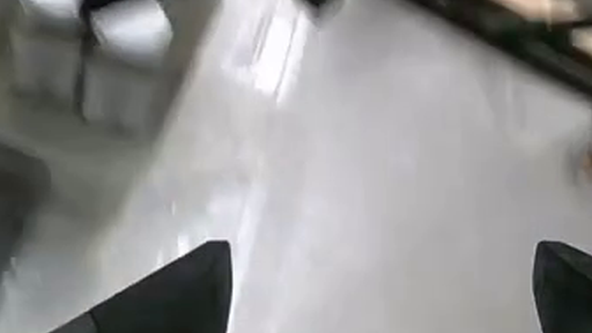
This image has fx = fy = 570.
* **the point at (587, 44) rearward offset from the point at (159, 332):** 26.5 inches
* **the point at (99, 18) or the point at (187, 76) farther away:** the point at (187, 76)
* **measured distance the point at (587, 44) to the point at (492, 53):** 6.7 inches
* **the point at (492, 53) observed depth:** 26.9 inches
